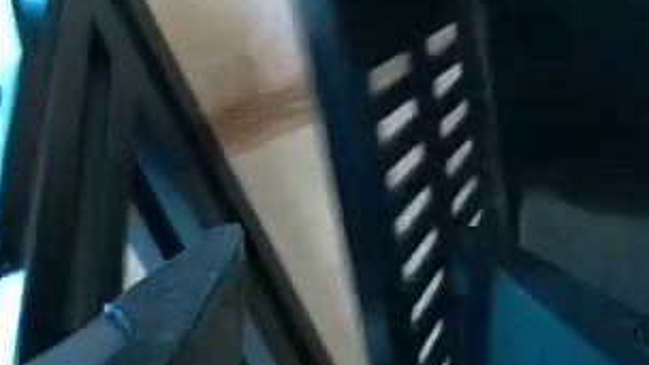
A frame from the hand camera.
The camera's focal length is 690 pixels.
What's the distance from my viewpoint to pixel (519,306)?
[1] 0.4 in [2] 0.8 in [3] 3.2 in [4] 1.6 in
[3]
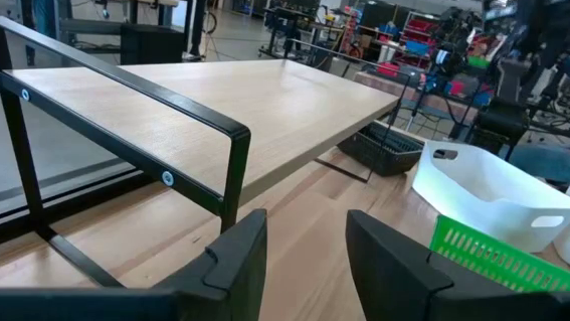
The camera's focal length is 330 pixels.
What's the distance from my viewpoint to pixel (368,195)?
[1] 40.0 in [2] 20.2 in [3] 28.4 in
[2]
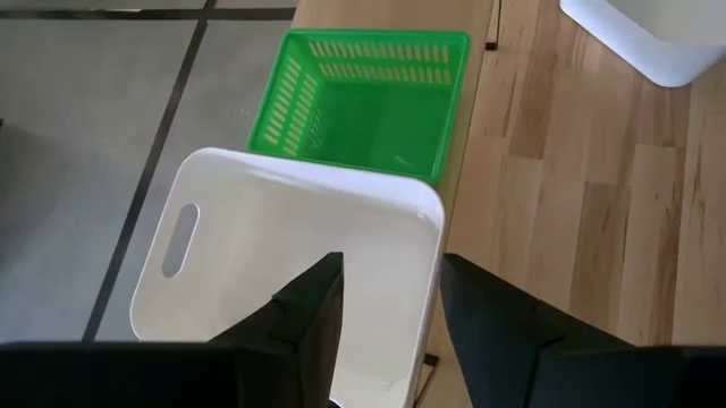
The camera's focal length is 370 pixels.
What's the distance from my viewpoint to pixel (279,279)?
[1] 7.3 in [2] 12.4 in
[2]
